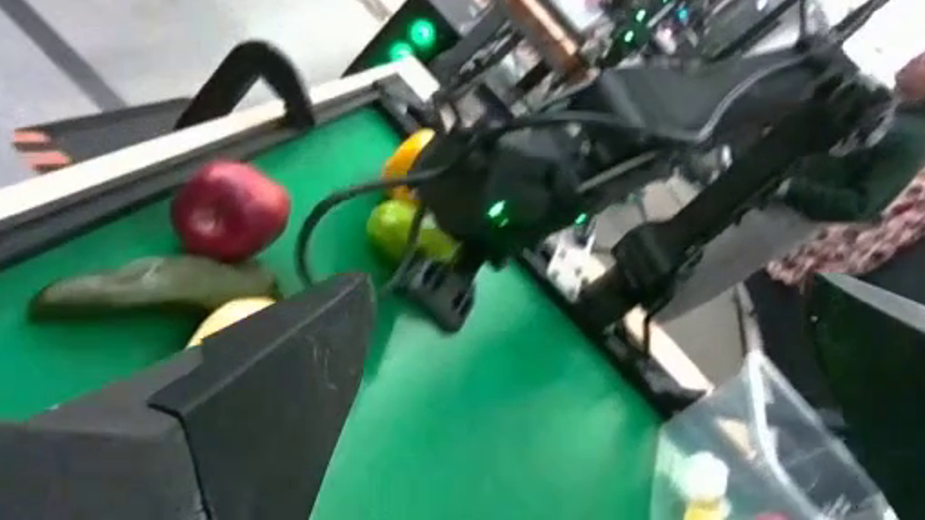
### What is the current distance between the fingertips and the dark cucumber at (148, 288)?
about 0.323 m

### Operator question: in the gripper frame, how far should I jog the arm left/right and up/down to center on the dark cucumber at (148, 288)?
left 0.234 m, then down 0.106 m

